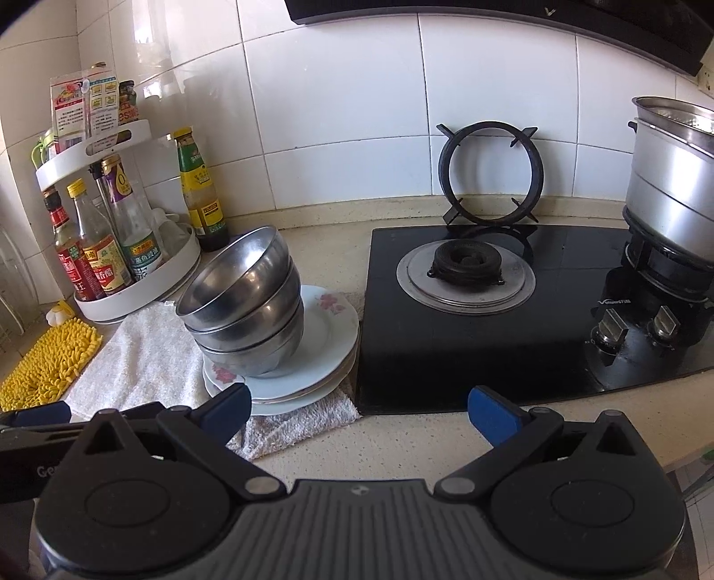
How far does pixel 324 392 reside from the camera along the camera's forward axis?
305 mm

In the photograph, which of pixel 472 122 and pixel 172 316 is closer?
pixel 172 316

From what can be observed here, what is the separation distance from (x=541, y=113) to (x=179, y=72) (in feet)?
2.42

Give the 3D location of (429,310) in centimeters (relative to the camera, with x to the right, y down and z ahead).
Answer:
(8.8, 0.4, 40.7)

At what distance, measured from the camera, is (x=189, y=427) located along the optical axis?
7.3 cm

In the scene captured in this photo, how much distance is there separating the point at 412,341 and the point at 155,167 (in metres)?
0.69

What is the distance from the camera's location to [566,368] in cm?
30.5

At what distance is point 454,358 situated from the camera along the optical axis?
34.2cm

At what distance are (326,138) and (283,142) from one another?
0.09 m

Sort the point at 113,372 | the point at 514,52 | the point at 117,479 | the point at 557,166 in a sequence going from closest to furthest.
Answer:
the point at 117,479 → the point at 113,372 → the point at 514,52 → the point at 557,166

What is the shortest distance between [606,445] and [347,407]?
0.843ft

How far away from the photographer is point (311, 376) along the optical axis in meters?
0.30

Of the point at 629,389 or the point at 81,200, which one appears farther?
the point at 81,200

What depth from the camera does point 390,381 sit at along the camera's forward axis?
328 millimetres

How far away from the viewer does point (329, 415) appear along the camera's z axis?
11.77 inches

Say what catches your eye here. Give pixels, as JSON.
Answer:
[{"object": "black glass stove", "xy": [469, 348]}, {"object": "loose black pot ring", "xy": [491, 179]}, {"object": "tall metal pot", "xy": [674, 179]}]

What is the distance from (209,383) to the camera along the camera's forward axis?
324 mm

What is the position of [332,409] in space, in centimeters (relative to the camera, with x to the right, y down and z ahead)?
(-2.4, 9.5, 30.3)
